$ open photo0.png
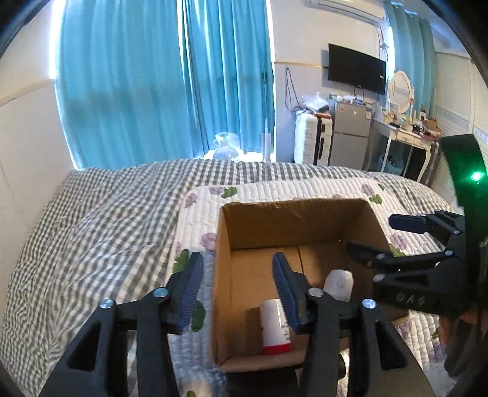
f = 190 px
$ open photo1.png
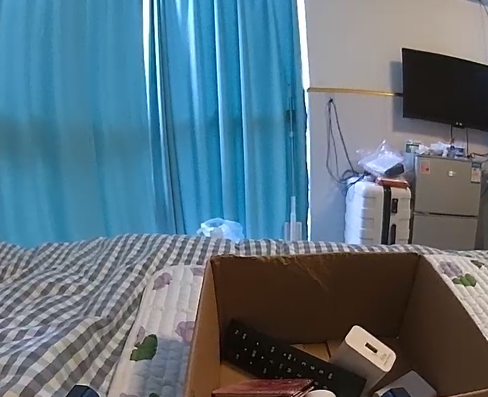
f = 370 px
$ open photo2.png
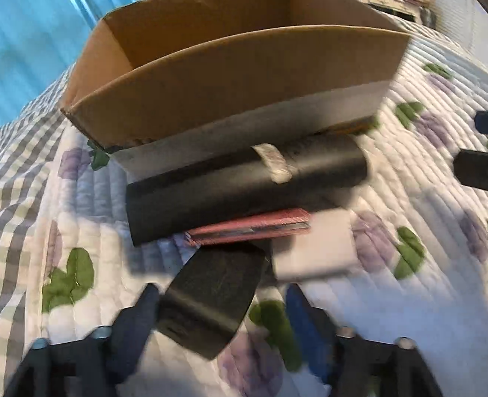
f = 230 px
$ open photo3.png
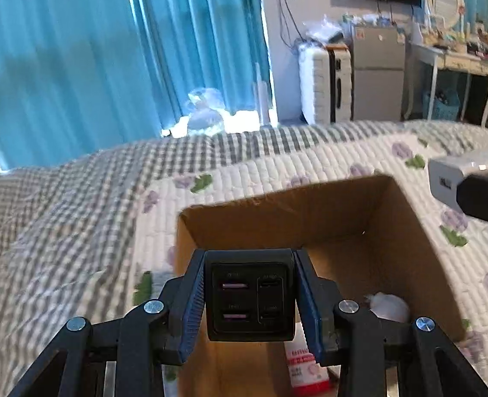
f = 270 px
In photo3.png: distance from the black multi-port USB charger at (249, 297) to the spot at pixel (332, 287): 1.2 in
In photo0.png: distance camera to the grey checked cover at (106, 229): 11.6 in
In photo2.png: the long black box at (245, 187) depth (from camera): 4.3 in
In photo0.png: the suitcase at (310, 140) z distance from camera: 58.6 in
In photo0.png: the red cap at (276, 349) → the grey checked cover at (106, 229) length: 13.5 in
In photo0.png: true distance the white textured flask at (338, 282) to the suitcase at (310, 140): 61.0 in
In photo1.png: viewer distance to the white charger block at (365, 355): 10.7 in
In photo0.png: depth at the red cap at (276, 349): 6.8 in
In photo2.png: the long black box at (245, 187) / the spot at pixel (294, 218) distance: 1.2 in
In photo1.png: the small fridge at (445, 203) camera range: 66.1 in
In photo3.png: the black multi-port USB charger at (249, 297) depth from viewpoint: 3.7 in
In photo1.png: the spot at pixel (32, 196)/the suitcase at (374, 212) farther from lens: The suitcase at (374, 212)
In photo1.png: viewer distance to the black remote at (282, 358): 12.0 in
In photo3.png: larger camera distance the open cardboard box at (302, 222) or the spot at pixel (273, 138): The spot at pixel (273, 138)
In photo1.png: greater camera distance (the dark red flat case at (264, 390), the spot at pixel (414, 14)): The spot at pixel (414, 14)
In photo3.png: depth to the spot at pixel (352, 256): 11.6 in
